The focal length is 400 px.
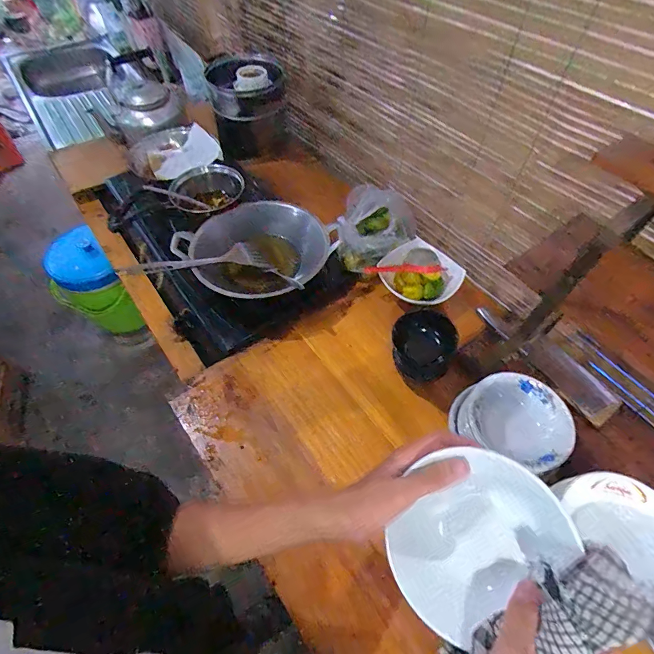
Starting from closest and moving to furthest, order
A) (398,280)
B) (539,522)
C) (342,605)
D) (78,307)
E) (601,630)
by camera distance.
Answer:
(601,630), (539,522), (342,605), (398,280), (78,307)

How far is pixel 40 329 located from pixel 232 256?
3.770 feet

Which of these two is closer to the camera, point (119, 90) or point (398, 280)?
point (398, 280)

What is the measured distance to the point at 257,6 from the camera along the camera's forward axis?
3.946ft

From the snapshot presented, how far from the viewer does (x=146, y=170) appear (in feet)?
3.38

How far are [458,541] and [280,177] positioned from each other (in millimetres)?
1110

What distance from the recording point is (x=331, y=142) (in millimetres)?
1164

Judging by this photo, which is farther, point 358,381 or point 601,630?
point 358,381

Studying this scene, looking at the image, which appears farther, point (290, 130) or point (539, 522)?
point (290, 130)

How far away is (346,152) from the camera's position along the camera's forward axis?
1193 millimetres

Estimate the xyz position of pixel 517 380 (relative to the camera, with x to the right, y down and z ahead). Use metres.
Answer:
(0.313, 0.088, 0.654)

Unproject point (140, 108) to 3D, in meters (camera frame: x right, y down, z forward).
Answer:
(-0.476, -0.558, 1.011)

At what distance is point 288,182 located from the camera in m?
1.24

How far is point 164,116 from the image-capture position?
1082 mm

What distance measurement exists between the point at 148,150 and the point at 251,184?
290 millimetres

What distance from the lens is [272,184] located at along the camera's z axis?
4.062 ft

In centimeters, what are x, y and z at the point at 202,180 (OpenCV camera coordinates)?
(-29.1, -34.0, 92.3)

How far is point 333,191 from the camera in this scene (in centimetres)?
129.5

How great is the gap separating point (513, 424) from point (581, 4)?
0.78 m

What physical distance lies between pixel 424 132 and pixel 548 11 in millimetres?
338

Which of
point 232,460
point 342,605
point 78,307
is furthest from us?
point 78,307

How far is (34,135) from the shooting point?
2.00 metres

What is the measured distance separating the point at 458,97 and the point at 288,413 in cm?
83.6
